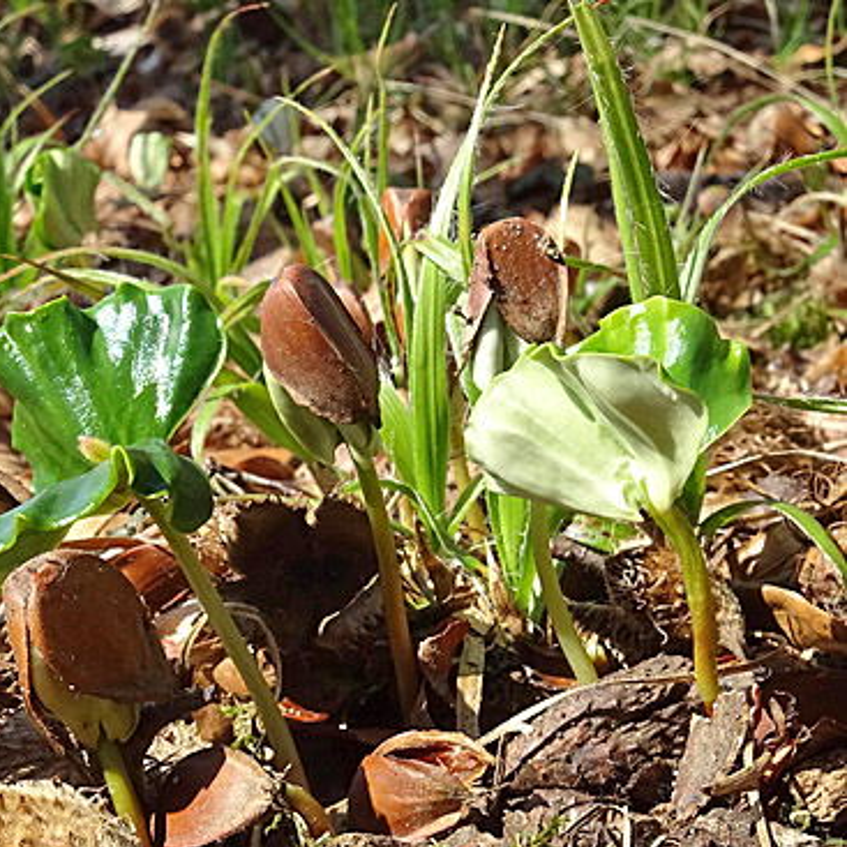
<question>What depth does the camera see the point at (21, 347) at?</question>
<answer>19.7 cm.</answer>
<question>What is the direct line distance between the seedling stem @ (243, 670) and the green leaf @ (63, 508)?</question>
<answer>2.8 cm.</answer>
<question>In this picture, how far from the camera is the seedling stem @ (243, 670)?</question>
<answer>19.3 cm.</answer>
<question>Could you estimate how far the brown beech nut husk @ (86, 628) is from the camera?</question>
<answer>18.2 cm.</answer>
<question>distance from camera to the point at (589, 425)?</question>
<answer>17.2 cm.</answer>
